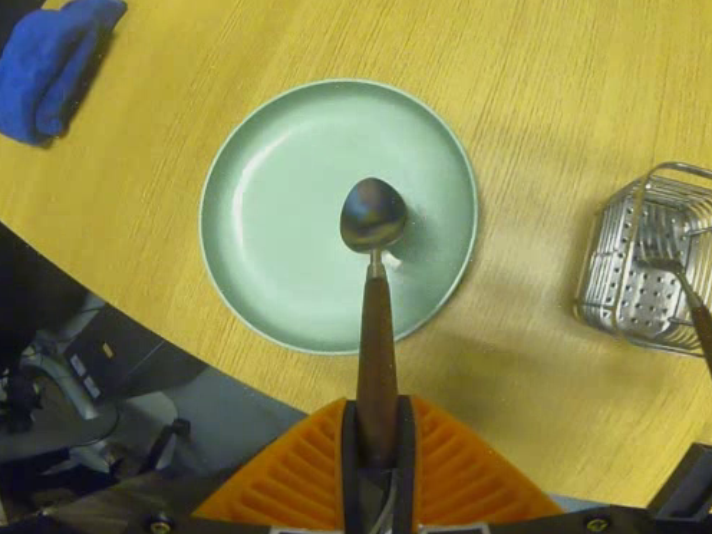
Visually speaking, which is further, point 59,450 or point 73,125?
point 59,450

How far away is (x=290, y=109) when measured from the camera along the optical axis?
350mm

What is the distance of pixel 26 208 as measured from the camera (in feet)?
1.522

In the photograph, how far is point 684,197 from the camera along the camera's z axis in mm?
257

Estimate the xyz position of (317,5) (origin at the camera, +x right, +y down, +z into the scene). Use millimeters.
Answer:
(-38, -278, 374)

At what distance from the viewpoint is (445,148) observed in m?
0.316

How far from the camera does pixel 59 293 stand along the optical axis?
1.252 m

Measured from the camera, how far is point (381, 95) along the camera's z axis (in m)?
0.326

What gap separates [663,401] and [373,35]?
40.7cm

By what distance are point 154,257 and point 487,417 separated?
0.315 meters

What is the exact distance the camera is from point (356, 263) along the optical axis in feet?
1.120

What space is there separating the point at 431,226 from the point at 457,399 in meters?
0.143

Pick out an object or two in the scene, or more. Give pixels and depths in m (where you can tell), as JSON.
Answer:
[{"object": "spoon", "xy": [376, 289]}, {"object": "bench", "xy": [531, 45], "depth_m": 0.316}, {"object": "holder", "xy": [642, 299], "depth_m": 0.279}, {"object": "fork", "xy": [708, 339]}, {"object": "plate", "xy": [272, 175], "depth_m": 0.363}]

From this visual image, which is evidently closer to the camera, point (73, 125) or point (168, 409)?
point (73, 125)

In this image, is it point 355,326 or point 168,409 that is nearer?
point 355,326

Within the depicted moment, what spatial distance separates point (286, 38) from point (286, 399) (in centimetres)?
36.0

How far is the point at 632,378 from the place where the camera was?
282 millimetres

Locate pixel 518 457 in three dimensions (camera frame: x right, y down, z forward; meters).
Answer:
(0.116, 0.161, 0.303)
